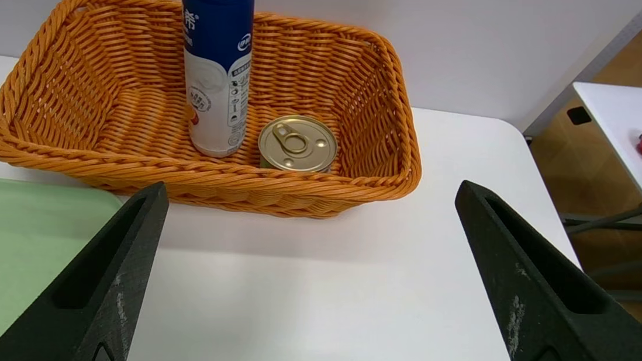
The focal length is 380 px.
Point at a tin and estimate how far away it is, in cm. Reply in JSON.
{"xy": [296, 139], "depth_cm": 33.0}
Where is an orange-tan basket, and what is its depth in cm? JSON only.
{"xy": [86, 115], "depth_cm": 33.3}
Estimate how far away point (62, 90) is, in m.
0.31
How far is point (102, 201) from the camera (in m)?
0.32
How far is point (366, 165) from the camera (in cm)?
32.5
